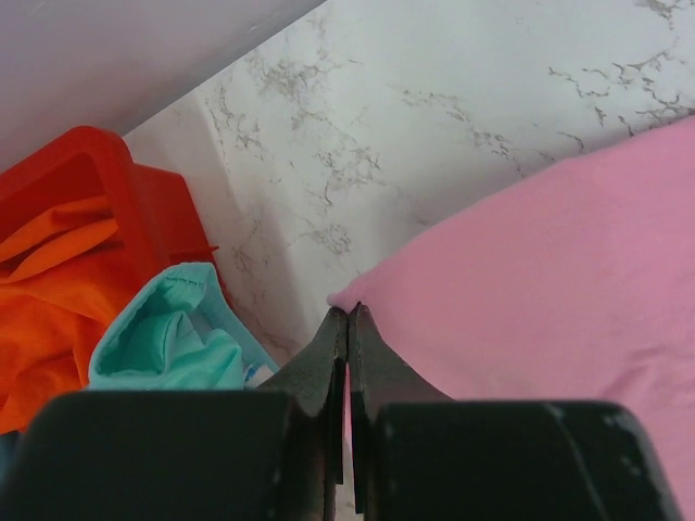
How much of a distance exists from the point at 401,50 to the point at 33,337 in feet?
0.981

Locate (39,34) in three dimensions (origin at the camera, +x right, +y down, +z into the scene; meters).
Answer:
(-0.148, -0.107, 0.199)

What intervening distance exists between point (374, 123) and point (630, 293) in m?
0.166

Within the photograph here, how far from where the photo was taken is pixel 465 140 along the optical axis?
0.774ft

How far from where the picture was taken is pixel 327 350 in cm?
10.3

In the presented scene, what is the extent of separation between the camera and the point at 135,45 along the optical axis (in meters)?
0.229

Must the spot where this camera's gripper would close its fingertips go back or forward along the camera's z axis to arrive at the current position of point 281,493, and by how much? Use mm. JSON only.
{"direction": "back", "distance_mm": 114}

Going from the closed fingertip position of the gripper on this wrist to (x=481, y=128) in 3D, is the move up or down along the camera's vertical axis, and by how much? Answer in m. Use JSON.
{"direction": "up", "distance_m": 0.092}

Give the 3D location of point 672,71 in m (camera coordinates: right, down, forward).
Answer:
(0.155, -0.093, 0.205)

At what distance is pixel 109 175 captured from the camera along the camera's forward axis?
21.3cm

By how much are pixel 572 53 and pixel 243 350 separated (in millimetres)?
229

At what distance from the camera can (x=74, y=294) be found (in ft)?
0.848

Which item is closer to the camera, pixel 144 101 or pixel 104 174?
pixel 104 174

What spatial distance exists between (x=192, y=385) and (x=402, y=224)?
14.2cm

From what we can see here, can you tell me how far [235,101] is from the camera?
274 millimetres

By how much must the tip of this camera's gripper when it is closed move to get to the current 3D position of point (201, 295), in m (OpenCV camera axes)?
(-0.067, -0.003, 0.043)

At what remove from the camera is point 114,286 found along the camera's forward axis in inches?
10.16

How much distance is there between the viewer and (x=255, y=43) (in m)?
0.269

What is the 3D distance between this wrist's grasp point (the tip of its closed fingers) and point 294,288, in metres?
0.131

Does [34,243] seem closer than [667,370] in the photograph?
No

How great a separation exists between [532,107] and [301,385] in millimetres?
207

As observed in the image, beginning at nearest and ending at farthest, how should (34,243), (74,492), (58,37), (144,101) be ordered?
(74,492), (58,37), (34,243), (144,101)

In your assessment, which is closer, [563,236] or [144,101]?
[563,236]

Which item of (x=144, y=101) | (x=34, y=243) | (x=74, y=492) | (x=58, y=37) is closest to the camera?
(x=74, y=492)

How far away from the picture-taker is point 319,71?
0.839ft

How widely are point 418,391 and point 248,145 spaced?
0.768 ft

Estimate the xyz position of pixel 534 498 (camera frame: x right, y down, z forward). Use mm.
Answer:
(13, 16, 29)
